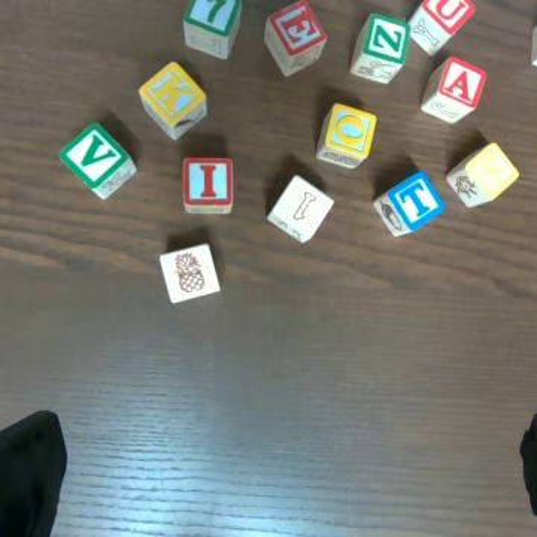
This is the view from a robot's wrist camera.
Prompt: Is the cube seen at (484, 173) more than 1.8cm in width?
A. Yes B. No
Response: A

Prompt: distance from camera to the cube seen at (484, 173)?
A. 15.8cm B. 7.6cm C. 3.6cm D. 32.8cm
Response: D

